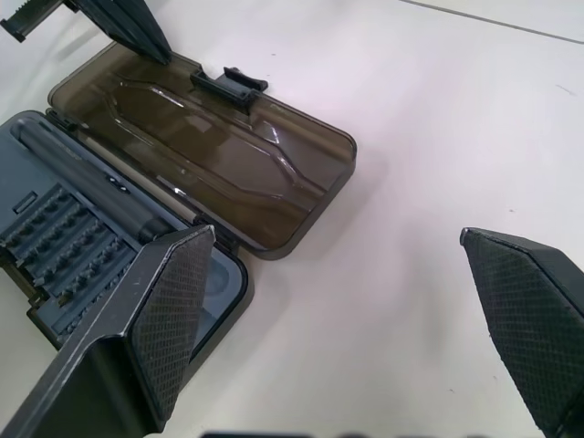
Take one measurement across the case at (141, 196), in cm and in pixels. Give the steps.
True size ≈ 18.3 cm
Edges: (42, 330), (236, 69)
Size in pixels = √((236 - 42)² + (330 - 69)²) = 325 px
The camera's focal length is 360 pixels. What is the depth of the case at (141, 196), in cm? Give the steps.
Distance from the camera = focal length × true size / size in pixels = 360 × 18.3 / 325 = 20.3 cm
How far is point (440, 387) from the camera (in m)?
0.136
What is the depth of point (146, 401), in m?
0.064
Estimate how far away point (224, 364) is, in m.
0.158
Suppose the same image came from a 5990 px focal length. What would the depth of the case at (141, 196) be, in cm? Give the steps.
Distance from the camera = focal length × true size / size in pixels = 5990 × 18.3 / 325 = 337.3 cm
